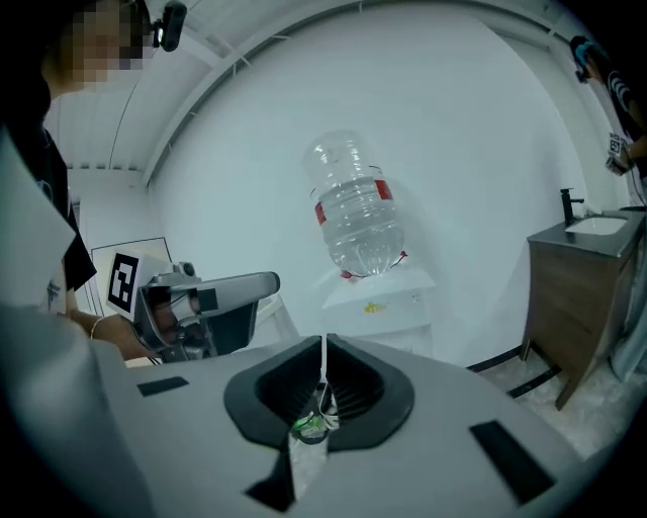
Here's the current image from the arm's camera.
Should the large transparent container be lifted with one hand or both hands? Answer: Both
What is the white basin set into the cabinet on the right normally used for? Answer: Washing
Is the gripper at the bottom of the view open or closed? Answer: Closed or nearly closed
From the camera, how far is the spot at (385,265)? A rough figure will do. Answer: 43 centimetres
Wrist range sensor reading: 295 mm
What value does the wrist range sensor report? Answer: 295 mm
